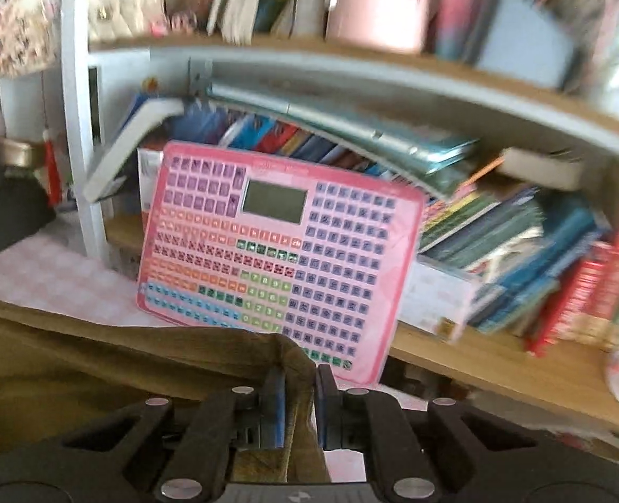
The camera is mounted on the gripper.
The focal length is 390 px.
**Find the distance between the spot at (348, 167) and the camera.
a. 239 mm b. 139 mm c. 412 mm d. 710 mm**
c.

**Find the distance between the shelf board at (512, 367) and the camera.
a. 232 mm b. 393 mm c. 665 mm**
b.

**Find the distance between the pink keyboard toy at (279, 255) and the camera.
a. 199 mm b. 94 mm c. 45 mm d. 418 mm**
d.

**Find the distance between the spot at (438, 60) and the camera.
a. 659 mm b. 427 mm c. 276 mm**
c.

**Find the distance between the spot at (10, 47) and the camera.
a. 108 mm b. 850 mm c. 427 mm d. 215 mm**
c.

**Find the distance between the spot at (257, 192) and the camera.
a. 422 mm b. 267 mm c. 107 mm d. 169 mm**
a.

